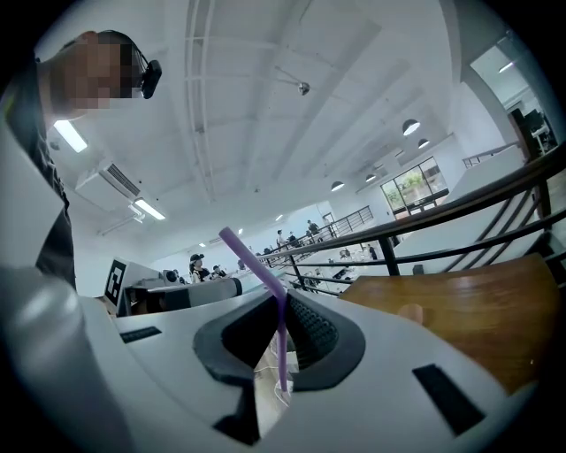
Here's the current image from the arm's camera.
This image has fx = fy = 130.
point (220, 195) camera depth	455 cm.
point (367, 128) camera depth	354 cm.
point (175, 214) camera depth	395 cm.
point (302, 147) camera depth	394 cm.
